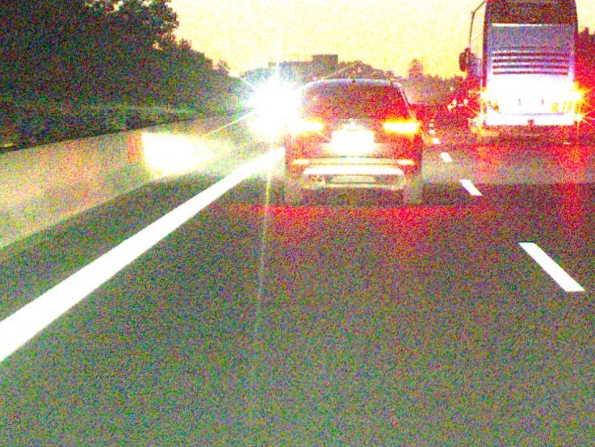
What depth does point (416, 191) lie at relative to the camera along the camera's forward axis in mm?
33325

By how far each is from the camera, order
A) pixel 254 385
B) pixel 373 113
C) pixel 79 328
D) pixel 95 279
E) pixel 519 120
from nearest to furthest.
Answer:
pixel 254 385, pixel 79 328, pixel 95 279, pixel 373 113, pixel 519 120

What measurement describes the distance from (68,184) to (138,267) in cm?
705

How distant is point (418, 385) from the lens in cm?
1429

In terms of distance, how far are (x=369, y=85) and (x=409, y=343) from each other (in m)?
16.7

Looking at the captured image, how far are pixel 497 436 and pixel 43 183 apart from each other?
52.2 ft

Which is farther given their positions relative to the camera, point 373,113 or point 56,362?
point 373,113

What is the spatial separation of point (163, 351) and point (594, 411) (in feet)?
11.8

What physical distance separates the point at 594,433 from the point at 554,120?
2317 inches

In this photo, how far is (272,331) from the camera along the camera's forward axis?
17598mm

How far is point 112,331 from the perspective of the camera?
17.4 metres

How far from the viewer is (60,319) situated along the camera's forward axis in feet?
59.0

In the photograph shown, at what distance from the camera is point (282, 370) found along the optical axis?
49.6 feet

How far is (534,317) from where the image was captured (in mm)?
18686

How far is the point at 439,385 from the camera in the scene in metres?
14.4

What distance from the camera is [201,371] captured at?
1507 centimetres

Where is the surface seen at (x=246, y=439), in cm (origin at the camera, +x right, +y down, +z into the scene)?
(-22, 93, 1208)

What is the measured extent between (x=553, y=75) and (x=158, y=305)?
2075 inches

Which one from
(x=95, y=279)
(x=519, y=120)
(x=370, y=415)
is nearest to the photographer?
(x=370, y=415)

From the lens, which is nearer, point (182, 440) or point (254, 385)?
point (182, 440)

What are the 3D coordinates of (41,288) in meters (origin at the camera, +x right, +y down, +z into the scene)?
(-1.90, 0.47, 20.69)

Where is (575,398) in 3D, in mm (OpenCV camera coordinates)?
(1398, 878, 13928)

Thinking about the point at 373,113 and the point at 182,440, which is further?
the point at 373,113
